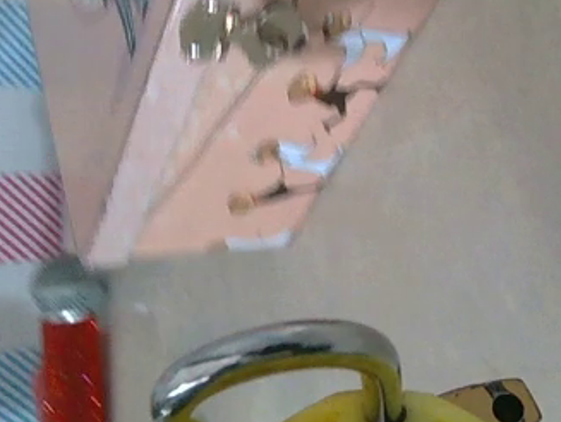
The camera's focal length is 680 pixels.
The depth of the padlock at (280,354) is 2.7 inches.
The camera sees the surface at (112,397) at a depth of 20.9 inches.
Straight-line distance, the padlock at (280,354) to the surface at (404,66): 7.2 inches.
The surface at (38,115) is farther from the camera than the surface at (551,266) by 21.3 inches.
